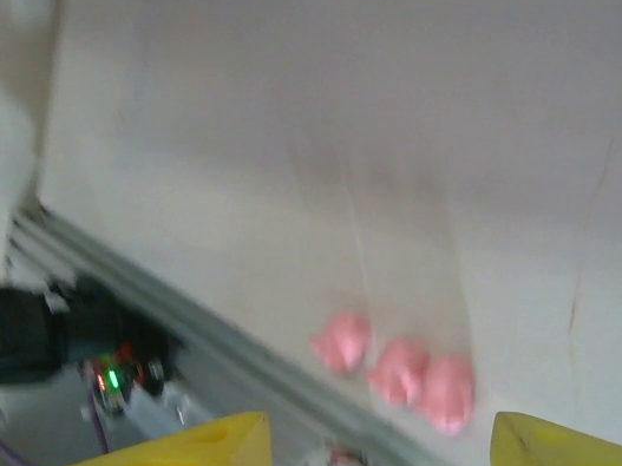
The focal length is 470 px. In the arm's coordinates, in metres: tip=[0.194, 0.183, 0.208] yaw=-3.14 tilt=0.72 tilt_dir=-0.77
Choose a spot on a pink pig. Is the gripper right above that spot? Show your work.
Pink pig: at (446, 399)
Going straight down, the gripper lands at: (565, 333)
Error right in the picture ≈ -0.061 m
Error up in the picture ≈ -0.041 m
Picture right, in the arm's axes = (cos(yaw), sin(yaw)) = (cos(-3.14), sin(-3.14)) = (-1.000, -0.002)
Picture up, in the arm's axes = (-sin(yaw), cos(yaw)) = (0.002, -1.000)
Move = error right * picture right + error up * picture up = -0.061 * (-1.000, -0.002) + (-0.041) * (0.002, -1.000) = (0.061, 0.041) m
Target = tip + move = (0.194, 0.183) + (0.061, 0.041) = (0.255, 0.224) m
Distance to move = sqrt(0.061^2 + 0.041^2) = 0.073 m
Lined up (within 0.02 m)? 0.073 >= 0.02, so no
